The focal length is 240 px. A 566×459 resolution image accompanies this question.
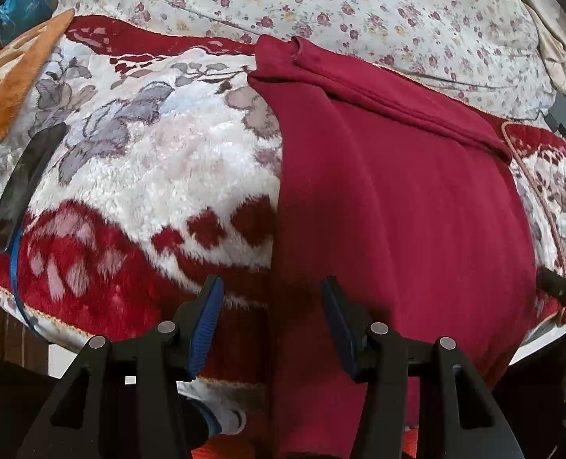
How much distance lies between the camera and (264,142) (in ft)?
0.59

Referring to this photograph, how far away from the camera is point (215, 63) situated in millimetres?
255

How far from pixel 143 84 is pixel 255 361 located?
0.31 metres

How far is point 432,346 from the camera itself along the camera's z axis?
0.230 feet

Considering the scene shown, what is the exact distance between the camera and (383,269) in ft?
0.41

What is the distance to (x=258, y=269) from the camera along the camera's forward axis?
14.3cm

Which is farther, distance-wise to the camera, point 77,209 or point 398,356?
point 77,209

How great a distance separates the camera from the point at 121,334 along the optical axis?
0.373ft

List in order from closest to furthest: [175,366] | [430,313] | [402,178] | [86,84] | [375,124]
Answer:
[175,366] → [430,313] → [402,178] → [375,124] → [86,84]

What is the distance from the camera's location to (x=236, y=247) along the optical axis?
14.5cm

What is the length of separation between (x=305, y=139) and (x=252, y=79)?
0.11 m

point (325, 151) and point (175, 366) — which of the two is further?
point (325, 151)

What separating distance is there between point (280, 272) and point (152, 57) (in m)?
0.42

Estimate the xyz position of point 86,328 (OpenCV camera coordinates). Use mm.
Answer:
(-126, 65, 109)

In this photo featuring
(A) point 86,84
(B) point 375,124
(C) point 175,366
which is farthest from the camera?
(A) point 86,84

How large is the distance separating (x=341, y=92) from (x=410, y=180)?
0.11 meters

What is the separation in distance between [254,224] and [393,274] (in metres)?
0.09

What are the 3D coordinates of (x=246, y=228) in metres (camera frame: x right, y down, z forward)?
(-0.023, -0.001, 0.150)

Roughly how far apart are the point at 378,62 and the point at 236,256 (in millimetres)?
492

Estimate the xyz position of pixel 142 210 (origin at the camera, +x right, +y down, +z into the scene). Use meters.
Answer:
(-0.092, -0.012, 0.141)

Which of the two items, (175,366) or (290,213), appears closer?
(175,366)

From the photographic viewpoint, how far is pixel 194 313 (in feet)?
0.27

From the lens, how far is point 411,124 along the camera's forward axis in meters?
0.22
